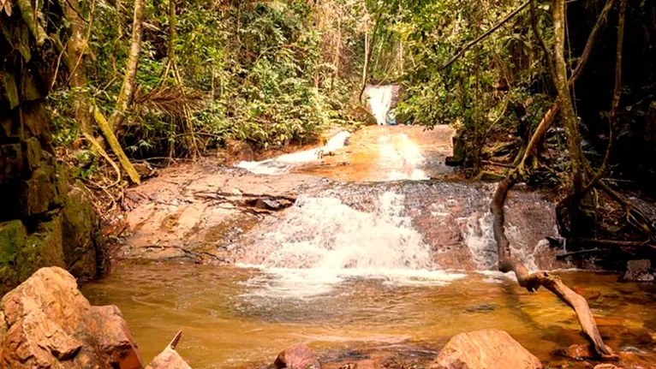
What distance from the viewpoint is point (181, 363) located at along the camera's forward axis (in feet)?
9.70

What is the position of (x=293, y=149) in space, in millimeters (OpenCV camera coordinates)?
(-1058, -1071, 15359)

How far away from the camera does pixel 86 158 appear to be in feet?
27.1

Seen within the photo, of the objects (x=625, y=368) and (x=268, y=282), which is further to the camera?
(x=268, y=282)

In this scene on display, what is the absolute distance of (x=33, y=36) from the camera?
502 centimetres

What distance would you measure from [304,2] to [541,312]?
1181 cm

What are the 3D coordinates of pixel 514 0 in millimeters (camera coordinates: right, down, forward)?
(3471, -3431, 9383)

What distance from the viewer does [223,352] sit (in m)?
4.00

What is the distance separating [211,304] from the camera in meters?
5.61

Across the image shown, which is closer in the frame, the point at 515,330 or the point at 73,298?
the point at 73,298

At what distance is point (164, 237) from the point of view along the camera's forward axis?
8.35m

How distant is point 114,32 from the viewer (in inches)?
377

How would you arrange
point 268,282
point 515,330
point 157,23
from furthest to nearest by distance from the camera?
point 157,23
point 268,282
point 515,330

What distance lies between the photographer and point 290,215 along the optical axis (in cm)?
910

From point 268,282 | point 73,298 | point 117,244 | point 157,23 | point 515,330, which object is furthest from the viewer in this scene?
point 157,23

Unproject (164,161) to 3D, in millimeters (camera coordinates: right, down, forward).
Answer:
(-3905, -551, 11992)

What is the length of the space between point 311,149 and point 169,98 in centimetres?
624

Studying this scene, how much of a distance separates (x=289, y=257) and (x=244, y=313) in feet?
9.47

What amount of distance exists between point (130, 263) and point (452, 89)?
737cm

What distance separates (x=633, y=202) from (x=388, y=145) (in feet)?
26.1

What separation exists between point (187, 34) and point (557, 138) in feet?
25.9

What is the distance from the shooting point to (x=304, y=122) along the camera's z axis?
15547 mm

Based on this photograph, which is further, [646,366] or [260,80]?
[260,80]
